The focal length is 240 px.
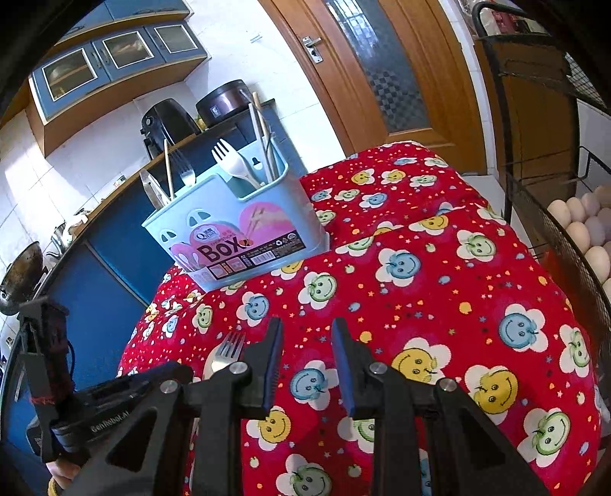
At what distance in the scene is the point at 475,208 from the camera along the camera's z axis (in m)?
0.183

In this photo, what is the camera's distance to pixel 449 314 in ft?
0.445

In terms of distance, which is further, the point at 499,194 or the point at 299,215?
the point at 499,194

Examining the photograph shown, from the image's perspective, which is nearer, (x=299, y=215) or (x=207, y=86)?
(x=299, y=215)

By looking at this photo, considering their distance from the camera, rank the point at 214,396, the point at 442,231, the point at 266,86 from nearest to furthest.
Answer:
the point at 214,396, the point at 442,231, the point at 266,86

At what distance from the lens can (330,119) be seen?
3.816 feet

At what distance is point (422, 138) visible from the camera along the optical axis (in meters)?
1.066

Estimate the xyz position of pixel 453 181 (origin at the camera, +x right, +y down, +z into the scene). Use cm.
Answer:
(18.9, -10.8, 24.3)

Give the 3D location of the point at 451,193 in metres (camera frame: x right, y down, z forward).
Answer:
(0.171, -0.085, 0.229)

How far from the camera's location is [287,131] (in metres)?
1.317

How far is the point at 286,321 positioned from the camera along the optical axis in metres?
0.209

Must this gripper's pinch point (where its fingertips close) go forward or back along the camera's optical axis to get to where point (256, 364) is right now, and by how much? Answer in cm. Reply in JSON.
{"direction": "back", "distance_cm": 4.4}

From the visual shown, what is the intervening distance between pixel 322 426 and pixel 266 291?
0.488ft

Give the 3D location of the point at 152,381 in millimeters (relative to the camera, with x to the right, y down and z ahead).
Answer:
(-124, 94, 142)

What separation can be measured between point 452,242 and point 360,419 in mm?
169

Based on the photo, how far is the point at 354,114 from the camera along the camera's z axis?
1.103 meters

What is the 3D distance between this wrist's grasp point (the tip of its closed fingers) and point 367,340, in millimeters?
54

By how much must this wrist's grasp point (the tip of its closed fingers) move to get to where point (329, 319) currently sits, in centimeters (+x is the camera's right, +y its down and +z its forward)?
(1.8, 0.8, 5.8)

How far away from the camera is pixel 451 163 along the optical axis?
1.087 meters

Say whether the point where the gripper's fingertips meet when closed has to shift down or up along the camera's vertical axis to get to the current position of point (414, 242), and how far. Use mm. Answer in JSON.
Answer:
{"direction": "up", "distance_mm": 57}

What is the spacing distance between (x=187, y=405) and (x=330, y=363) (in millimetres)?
115

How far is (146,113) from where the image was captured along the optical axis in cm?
73.8

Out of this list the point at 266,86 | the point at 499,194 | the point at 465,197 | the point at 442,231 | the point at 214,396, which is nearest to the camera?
the point at 214,396

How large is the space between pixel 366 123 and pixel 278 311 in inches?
50.95

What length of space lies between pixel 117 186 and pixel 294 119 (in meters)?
1.084

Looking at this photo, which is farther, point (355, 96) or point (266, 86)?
point (266, 86)
